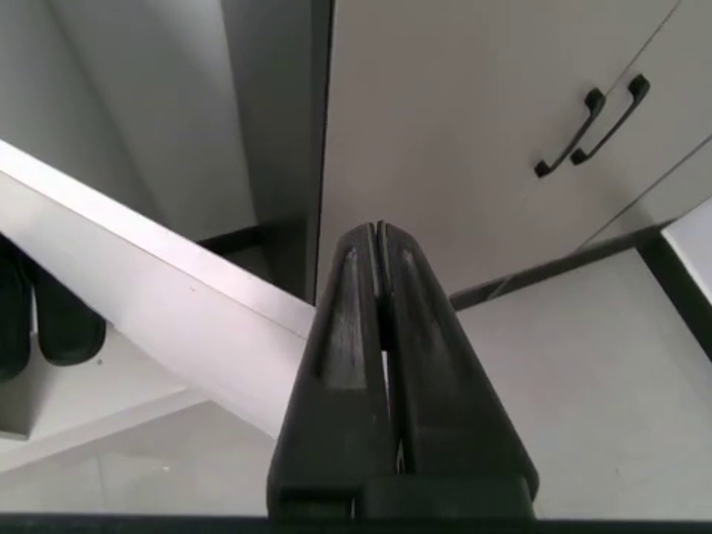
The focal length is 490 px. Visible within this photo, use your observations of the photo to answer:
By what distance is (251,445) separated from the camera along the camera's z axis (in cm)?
86.2

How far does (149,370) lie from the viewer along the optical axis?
782 mm

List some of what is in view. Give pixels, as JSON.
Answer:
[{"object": "open door", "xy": [92, 223]}]

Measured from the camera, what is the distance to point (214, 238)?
1.07m

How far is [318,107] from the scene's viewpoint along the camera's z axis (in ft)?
1.06

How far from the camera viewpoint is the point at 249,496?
2.731 ft
